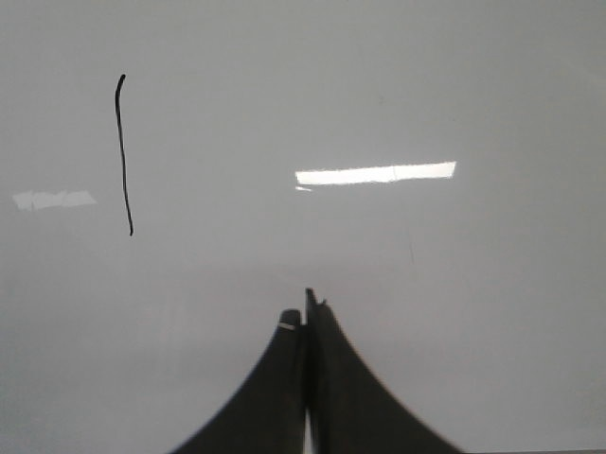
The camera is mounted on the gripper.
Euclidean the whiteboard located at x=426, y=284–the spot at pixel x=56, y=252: 29.2 cm.
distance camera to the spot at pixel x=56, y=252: 37.4 cm.
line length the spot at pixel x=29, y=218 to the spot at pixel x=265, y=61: 22.6 cm.
